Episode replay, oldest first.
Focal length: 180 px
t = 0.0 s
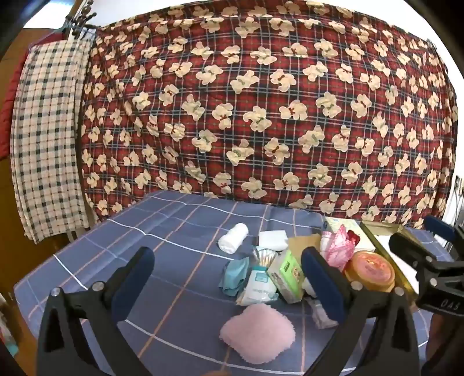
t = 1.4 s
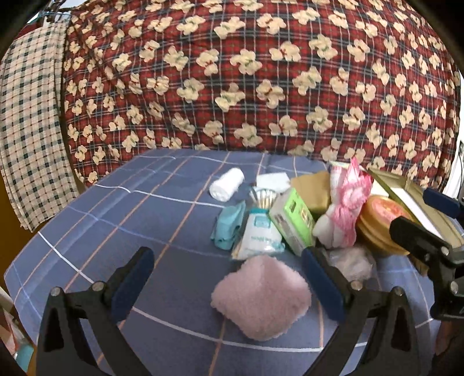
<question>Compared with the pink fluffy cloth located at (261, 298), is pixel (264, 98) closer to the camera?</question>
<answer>No.</answer>
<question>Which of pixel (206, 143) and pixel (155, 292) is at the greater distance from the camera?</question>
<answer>Pixel (206, 143).</answer>
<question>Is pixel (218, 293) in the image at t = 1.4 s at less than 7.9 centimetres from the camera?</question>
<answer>No.</answer>
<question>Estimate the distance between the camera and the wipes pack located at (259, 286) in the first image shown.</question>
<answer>20.6 centimetres.</answer>
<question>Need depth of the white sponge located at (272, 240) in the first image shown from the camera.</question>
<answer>31.3 centimetres.</answer>
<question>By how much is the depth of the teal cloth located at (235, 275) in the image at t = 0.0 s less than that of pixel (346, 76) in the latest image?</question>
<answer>5.4 centimetres.</answer>
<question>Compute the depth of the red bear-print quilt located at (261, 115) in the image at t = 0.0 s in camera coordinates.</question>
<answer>42.8 centimetres.</answer>
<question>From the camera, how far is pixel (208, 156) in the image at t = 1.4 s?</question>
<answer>44.8 centimetres.</answer>
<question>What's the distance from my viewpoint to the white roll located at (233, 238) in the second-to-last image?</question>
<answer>32.7 centimetres.</answer>
